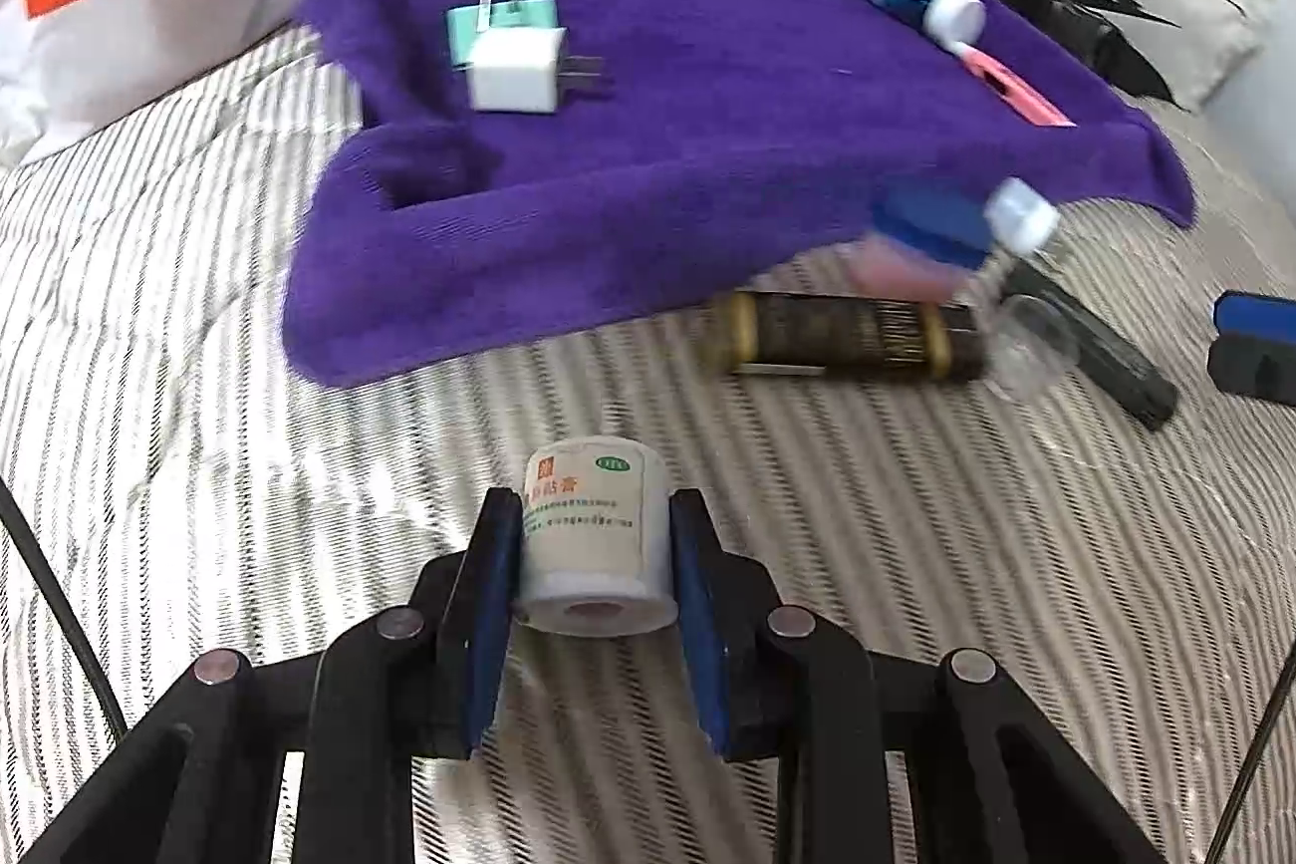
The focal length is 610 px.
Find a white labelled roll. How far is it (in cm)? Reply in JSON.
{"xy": [593, 537], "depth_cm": 9.6}
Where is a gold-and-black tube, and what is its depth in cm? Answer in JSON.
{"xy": [842, 338], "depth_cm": 14.6}
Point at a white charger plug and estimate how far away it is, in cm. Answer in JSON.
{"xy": [515, 71], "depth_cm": 18.6}
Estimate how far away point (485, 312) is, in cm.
14.5
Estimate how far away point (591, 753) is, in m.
0.100
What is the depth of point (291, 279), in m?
0.144
